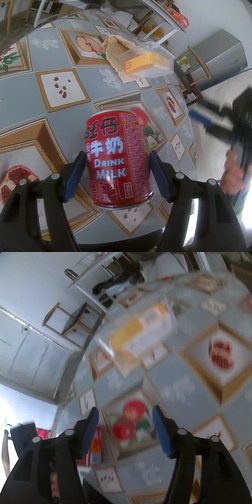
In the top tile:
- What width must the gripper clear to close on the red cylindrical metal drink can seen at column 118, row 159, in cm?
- Something like 5.8cm.
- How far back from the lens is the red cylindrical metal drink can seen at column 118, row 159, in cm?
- Depth: 9.4cm.
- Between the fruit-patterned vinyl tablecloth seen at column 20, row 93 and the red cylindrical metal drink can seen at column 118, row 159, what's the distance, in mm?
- About 142mm.
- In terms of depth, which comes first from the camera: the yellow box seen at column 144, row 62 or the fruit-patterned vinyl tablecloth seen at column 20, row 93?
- Closer: the fruit-patterned vinyl tablecloth
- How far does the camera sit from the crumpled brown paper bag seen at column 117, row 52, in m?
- It's 0.248m away.
